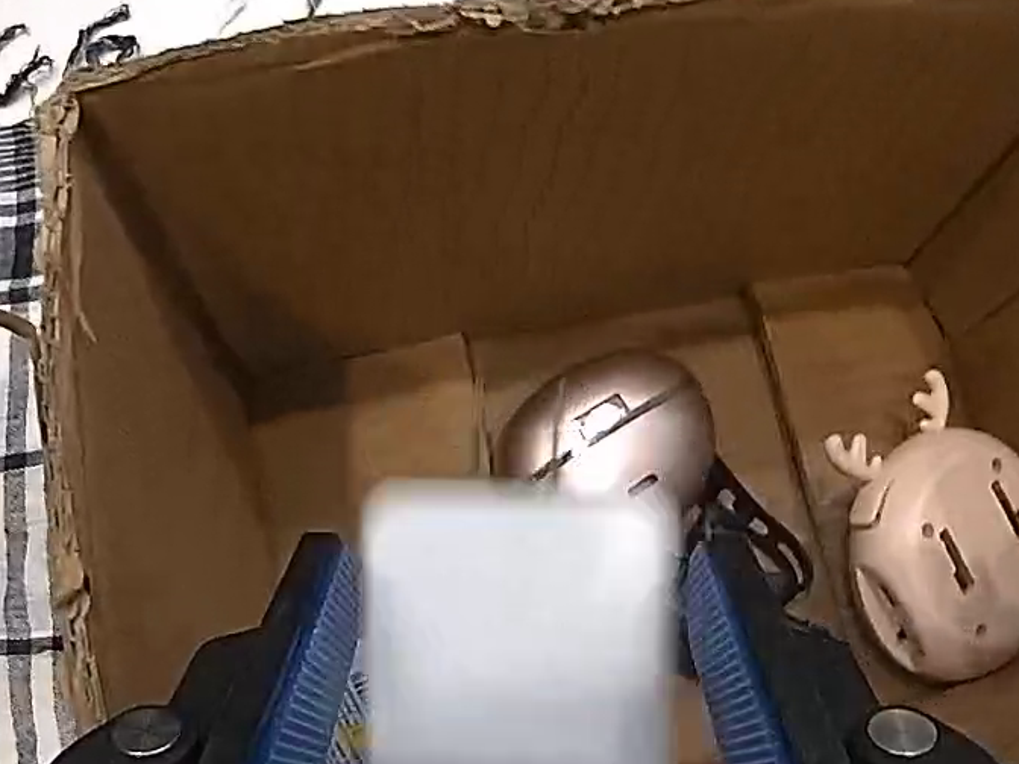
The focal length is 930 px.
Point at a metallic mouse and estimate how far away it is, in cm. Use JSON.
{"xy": [610, 431], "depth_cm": 24.5}
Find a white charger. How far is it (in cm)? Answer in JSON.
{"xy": [519, 666], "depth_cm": 10.9}
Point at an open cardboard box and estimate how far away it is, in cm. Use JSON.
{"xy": [625, 112], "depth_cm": 18.5}
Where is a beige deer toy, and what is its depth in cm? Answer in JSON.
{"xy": [951, 560], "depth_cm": 21.9}
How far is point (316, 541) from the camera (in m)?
0.114
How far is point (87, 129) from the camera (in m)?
0.145
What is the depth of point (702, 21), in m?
0.163
